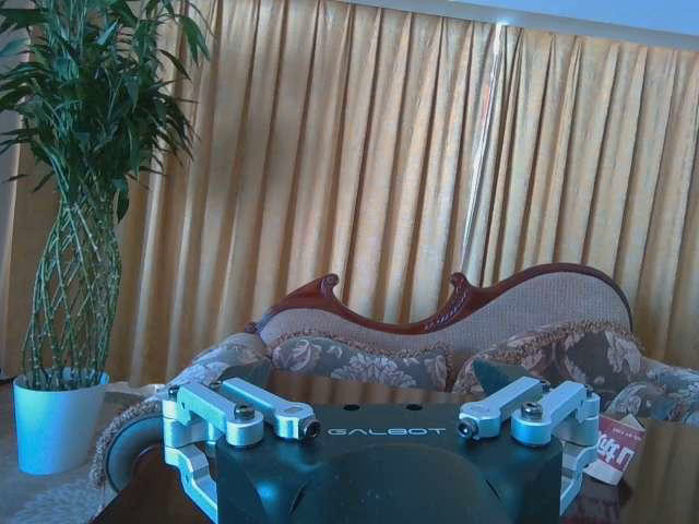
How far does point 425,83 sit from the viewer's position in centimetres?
238.7

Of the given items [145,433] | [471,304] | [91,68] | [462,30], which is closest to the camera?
[145,433]

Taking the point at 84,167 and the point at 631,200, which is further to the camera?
the point at 631,200

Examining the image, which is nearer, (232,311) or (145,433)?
(145,433)

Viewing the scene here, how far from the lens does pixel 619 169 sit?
244.2 centimetres

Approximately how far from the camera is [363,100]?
238.4 centimetres

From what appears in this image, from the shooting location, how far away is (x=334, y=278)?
1897 millimetres

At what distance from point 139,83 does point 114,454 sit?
1.375 meters

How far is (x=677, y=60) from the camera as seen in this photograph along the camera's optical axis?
7.956 ft

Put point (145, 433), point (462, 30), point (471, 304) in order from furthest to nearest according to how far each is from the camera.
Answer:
point (462, 30) > point (471, 304) > point (145, 433)

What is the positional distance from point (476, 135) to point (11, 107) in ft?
6.945

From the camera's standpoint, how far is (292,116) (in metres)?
2.385

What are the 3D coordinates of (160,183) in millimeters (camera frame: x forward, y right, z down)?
(2375, -1063, -467)

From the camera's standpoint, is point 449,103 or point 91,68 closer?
point 91,68

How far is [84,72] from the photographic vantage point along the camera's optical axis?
1.567m

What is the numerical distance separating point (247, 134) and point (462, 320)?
5.002 ft

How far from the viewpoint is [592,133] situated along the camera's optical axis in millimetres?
2442

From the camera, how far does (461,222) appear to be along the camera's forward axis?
2.413 meters

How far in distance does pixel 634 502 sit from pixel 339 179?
212.6 cm

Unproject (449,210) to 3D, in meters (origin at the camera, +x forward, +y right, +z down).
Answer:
(2.394, 0.544, -0.322)

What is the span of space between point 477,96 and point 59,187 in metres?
2.080

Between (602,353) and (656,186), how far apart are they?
1.407 metres

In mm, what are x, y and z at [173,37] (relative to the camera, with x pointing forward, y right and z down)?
(2333, -977, -1262)
